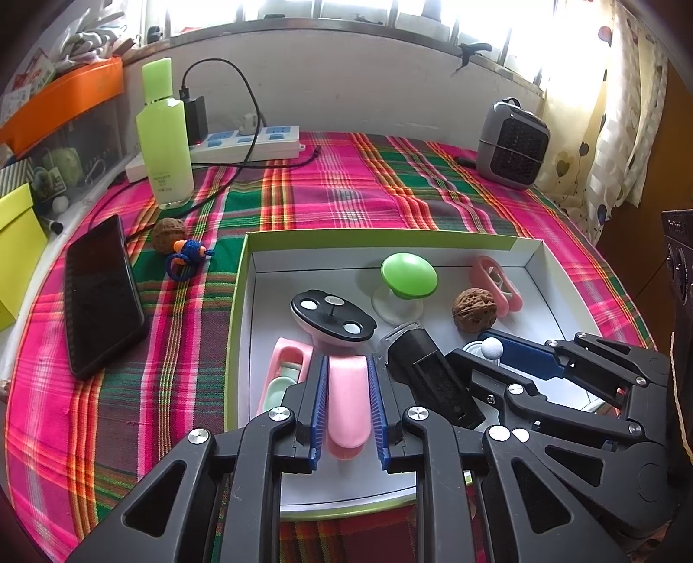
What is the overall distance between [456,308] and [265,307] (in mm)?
118

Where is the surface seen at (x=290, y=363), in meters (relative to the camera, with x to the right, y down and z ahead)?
(-0.026, 0.032, 0.119)

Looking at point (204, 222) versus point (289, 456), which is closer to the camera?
point (289, 456)

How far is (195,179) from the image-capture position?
26.0 centimetres

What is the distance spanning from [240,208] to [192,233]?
50 millimetres

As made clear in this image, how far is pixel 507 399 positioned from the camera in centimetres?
9.2

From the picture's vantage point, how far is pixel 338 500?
96 mm

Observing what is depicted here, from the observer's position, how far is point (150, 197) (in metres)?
0.235

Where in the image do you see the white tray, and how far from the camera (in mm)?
(526, 253), 198 mm

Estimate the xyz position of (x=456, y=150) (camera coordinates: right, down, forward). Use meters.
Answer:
(0.205, -0.269, 0.416)

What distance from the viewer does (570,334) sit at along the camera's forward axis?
161 mm

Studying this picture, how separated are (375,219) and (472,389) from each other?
6.53 inches

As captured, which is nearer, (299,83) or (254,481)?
(254,481)

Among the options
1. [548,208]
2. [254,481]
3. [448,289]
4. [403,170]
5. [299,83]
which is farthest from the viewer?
[299,83]

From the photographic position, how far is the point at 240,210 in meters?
0.221

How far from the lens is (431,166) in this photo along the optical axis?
34.1 centimetres

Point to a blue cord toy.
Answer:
(186, 258)

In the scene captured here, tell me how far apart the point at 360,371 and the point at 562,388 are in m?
0.158

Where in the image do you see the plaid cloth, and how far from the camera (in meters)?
(347, 195), 0.244 meters

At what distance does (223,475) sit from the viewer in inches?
2.45
